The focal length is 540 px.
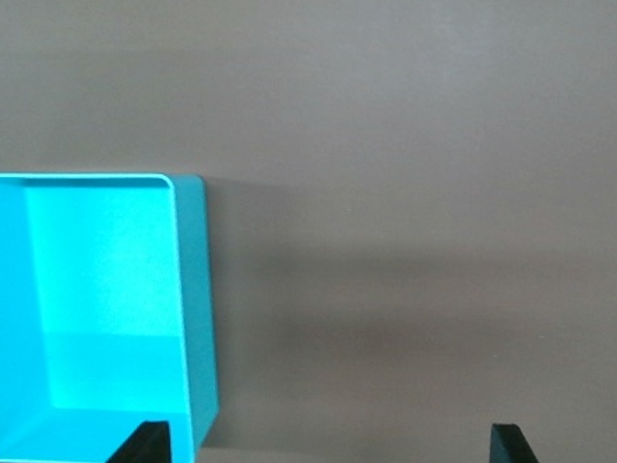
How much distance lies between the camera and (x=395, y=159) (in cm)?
59.6

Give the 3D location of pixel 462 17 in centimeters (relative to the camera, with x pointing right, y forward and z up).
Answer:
(16.2, 55.4, 22.6)

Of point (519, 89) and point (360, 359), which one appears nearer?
point (519, 89)

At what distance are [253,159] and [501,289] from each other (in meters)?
0.320

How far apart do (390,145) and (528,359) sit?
29.6 cm

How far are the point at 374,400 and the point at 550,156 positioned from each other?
0.353m

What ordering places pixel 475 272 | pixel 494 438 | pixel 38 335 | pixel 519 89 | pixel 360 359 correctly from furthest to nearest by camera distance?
1. pixel 38 335
2. pixel 360 359
3. pixel 475 272
4. pixel 519 89
5. pixel 494 438

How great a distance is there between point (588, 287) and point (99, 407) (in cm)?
62.3

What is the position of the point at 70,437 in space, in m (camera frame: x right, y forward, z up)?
(-0.282, 0.675, -0.246)

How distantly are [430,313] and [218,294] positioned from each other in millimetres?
254

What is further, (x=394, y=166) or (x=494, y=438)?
(x=394, y=166)

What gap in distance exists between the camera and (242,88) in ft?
2.017

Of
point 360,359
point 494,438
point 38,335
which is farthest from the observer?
point 38,335

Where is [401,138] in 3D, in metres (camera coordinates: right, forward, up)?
(0.103, 0.590, 0.102)

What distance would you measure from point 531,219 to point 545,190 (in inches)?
1.40

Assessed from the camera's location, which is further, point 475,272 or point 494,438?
point 475,272

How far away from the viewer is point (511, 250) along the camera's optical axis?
58.9 centimetres

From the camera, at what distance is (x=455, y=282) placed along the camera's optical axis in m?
0.608

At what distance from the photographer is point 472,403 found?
631 mm

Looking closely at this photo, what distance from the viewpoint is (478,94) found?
565 mm

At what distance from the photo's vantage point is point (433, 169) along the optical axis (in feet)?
1.934

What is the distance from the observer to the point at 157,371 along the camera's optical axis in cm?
70.2

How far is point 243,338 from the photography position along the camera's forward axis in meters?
0.672
